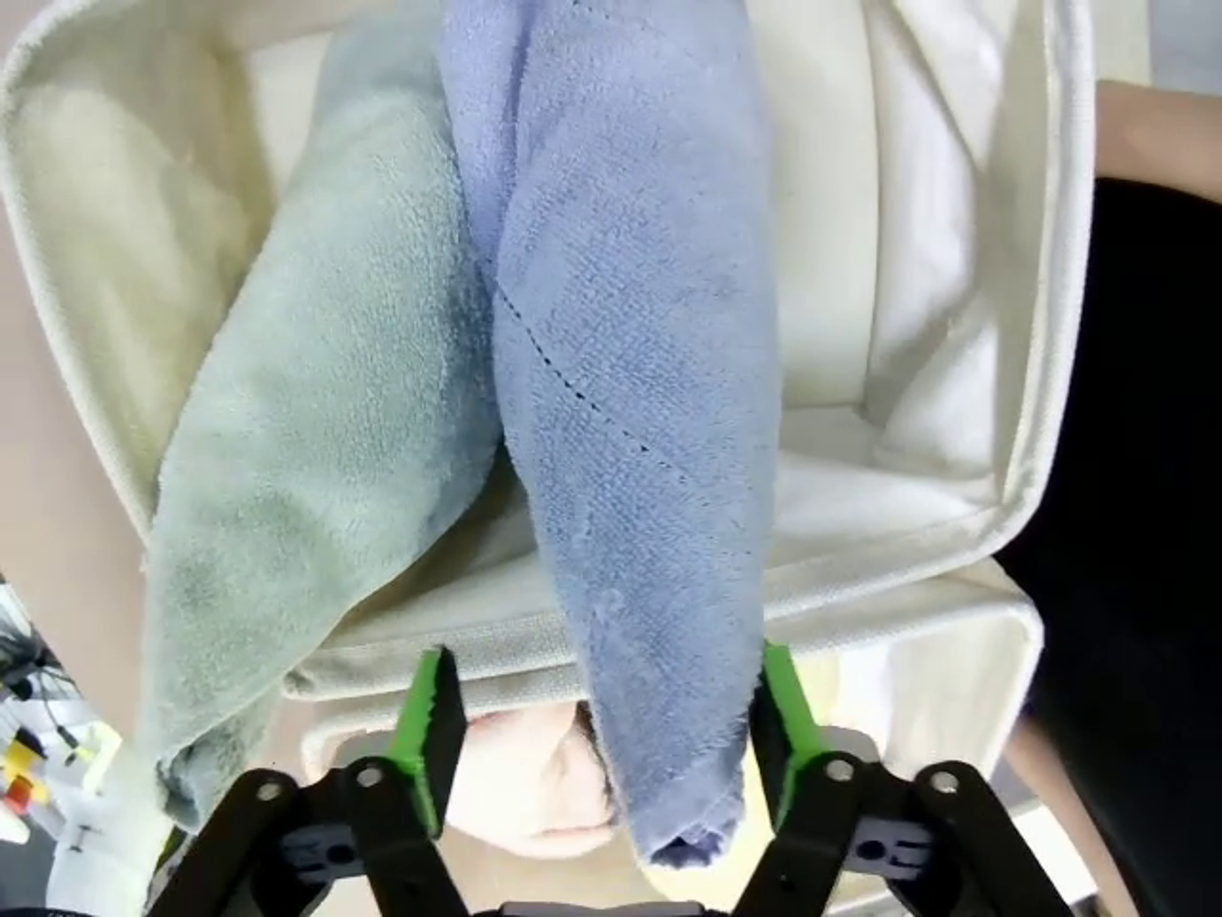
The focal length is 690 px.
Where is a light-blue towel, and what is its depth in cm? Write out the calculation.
Pixel: (608, 119)
Opposite edges: (508, 444), (779, 397)
Size in the image = √((779 - 508)² + (444 - 397)²) = 275 px
Real size ≈ 6.0 cm
Depth = focal length × real size / size in the image = 690 × 6.0 / 275 = 15.1 cm
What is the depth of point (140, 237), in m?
0.158
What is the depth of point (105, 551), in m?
0.324
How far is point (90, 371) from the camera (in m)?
0.141
